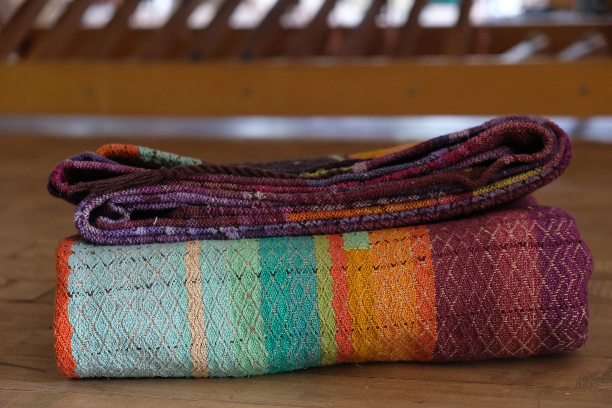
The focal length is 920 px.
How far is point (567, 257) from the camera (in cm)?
54.8
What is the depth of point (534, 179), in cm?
56.6
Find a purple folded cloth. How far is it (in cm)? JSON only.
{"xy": [309, 185], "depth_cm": 58.3}
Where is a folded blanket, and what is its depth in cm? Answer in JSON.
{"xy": [325, 297], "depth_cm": 54.5}
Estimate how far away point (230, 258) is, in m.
0.55
